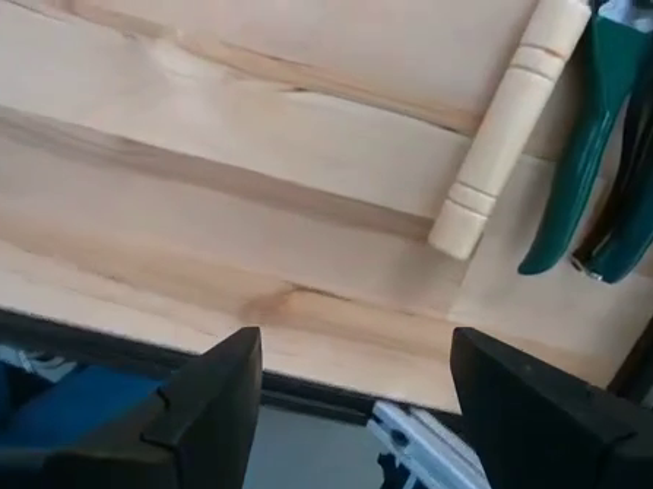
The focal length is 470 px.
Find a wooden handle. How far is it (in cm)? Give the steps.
Position in the image: (552, 57)
Edge pixels: (487, 113), (529, 134)
Apparent span = sqrt((529 - 487)^2 + (134 - 113)^2) = 47 px
True span: about 1.6 cm
Depth = focal length * true span / apparent span = 470 * 1.6 / 47 = 16.0 cm
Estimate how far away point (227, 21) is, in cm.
16.5
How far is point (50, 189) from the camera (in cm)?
19.8
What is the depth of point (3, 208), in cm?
20.3
